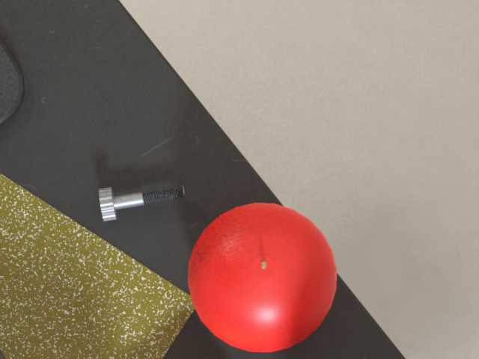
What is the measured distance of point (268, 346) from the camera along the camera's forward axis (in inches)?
24.98

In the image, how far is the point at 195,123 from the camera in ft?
2.340

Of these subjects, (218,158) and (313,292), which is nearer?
(313,292)

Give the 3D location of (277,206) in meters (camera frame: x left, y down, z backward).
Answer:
(-0.021, 0.014, -0.647)

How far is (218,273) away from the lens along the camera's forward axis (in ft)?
2.044

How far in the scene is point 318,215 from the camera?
156.8cm

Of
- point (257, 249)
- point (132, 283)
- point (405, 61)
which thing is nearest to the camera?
point (257, 249)

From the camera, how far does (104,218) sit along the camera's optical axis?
27.05 inches

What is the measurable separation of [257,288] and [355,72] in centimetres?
102.7

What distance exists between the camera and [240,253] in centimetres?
62.1

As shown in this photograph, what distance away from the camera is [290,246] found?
0.623 meters

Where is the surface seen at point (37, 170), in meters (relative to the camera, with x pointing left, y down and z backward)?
(0.121, -0.006, -0.707)

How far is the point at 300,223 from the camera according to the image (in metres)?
0.637

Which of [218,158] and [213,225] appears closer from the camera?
[213,225]

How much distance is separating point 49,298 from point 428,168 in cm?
96.8

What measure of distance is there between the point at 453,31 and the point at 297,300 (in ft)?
3.521

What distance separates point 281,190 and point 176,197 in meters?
0.889
